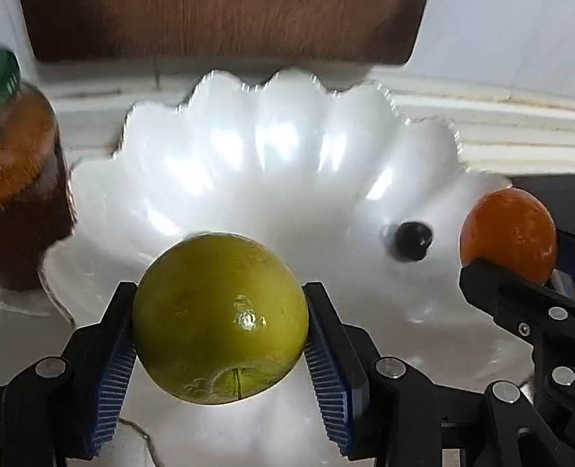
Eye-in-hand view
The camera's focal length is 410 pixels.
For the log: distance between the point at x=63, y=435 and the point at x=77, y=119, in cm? approx 29 cm
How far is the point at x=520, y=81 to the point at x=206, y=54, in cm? Straight line: 31 cm.
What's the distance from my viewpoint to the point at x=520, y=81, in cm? Close to 34 cm.
